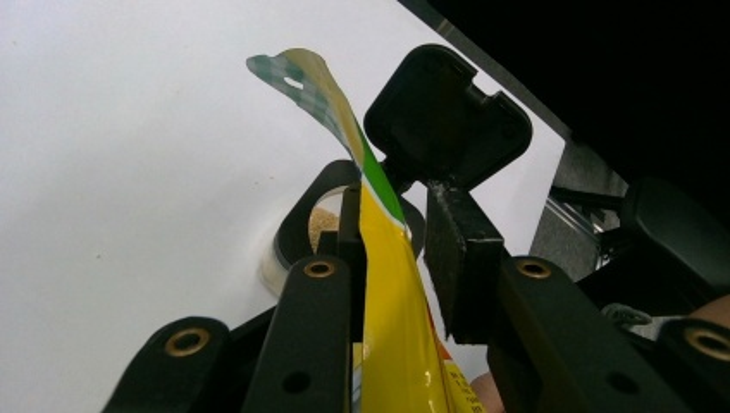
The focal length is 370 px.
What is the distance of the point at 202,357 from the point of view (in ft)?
0.19

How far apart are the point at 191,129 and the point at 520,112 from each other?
0.22m

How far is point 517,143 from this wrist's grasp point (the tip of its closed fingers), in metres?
0.10

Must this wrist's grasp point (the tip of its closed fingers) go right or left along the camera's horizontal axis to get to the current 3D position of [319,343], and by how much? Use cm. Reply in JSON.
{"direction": "left", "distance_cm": 1.7}

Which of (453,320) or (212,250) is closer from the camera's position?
(453,320)

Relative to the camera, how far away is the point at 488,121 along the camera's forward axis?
0.583ft

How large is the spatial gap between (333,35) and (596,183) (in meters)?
1.41

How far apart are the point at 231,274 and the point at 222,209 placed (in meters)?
0.05

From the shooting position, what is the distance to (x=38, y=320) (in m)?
0.20

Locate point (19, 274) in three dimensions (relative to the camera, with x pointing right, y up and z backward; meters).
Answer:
(-0.193, -0.039, -0.208)

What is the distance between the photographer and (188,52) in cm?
29.4

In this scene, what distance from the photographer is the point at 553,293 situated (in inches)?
2.65

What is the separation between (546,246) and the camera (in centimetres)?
127.0

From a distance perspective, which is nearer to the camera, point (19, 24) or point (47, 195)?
point (47, 195)

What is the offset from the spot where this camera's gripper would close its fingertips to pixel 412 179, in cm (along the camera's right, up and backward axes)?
(1.9, 2.2, -11.3)

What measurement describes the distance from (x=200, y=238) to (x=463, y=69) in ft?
0.64

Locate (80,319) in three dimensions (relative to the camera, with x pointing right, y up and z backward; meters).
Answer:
(-0.161, -0.065, -0.211)

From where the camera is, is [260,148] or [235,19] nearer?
[260,148]

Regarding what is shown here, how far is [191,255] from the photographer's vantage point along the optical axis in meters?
0.24

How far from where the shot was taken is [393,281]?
8.1 cm

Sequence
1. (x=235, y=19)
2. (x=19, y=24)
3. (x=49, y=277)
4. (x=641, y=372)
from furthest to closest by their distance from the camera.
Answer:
(x=235, y=19) → (x=19, y=24) → (x=49, y=277) → (x=641, y=372)

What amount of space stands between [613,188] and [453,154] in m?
1.55

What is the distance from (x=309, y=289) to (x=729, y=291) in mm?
433

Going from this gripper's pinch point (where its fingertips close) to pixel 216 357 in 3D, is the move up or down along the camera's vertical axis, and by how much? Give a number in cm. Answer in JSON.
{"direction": "down", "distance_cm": 1.7}

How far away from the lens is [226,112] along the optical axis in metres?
0.29

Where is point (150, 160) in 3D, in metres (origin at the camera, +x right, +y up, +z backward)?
(-0.146, 0.031, -0.255)

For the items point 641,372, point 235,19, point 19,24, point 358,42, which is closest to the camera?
point 641,372
